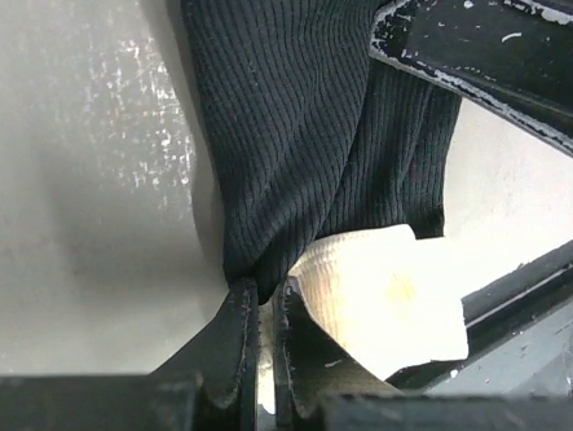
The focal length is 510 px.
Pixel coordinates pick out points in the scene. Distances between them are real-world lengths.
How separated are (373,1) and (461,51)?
0.083ft

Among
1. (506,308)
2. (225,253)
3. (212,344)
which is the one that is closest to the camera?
(212,344)

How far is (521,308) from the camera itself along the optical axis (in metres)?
0.278

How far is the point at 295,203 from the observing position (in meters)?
0.136

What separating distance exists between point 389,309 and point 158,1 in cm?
10.5

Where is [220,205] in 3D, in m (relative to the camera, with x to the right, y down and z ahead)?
(-0.018, -0.003, 0.138)

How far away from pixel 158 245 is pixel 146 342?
0.029 m

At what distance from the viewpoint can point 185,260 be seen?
0.138 meters

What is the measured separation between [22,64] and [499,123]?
16.8 centimetres

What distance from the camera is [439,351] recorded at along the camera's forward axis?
0.520ft

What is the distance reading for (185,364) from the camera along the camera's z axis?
8.2cm

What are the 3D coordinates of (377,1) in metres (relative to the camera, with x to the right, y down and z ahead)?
(0.023, -0.055, 0.131)

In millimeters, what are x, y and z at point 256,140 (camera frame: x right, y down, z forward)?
(-8, -19, 126)

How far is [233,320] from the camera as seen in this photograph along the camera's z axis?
0.345 ft

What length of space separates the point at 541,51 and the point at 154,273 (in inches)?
4.27

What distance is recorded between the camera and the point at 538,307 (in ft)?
0.923

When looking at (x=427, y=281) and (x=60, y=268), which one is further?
(x=427, y=281)

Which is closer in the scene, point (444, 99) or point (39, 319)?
point (39, 319)

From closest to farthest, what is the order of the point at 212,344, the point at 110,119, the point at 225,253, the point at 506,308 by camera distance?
the point at 212,344 < the point at 110,119 < the point at 225,253 < the point at 506,308

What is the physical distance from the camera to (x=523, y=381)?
0.289m

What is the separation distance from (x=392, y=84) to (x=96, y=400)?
130mm

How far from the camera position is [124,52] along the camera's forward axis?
111 millimetres

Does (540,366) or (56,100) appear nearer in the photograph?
(56,100)
